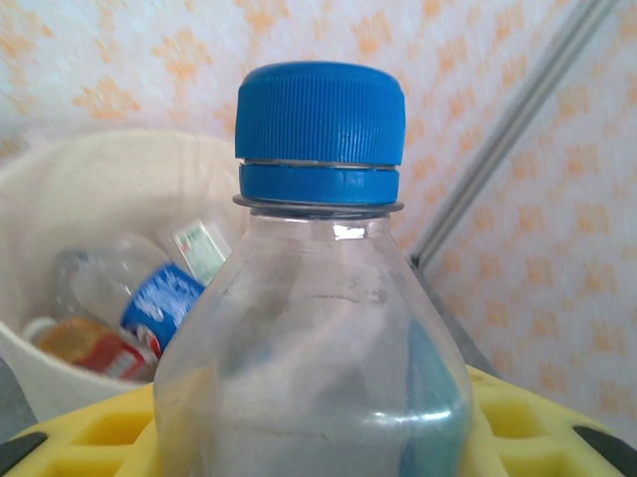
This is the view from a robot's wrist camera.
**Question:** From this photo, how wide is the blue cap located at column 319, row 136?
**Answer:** about 1.2 inches

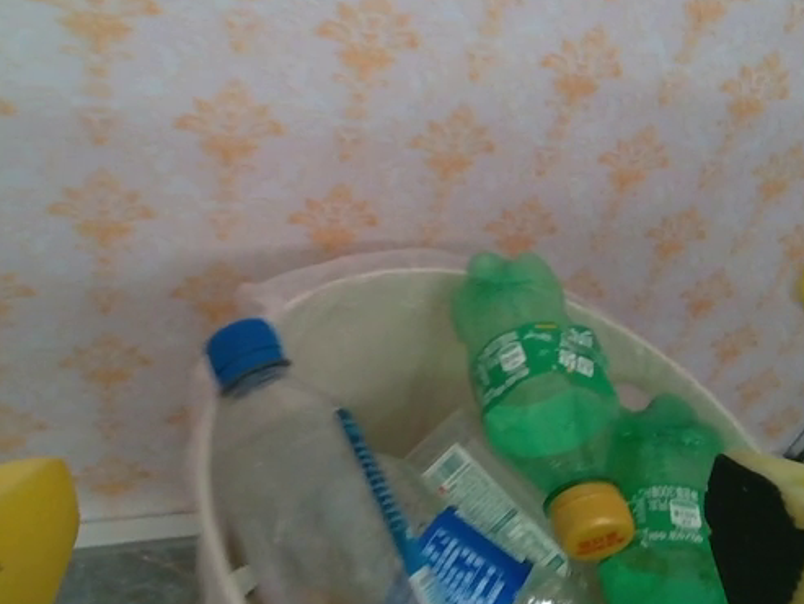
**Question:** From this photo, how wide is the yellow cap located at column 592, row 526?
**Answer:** about 1.2 inches

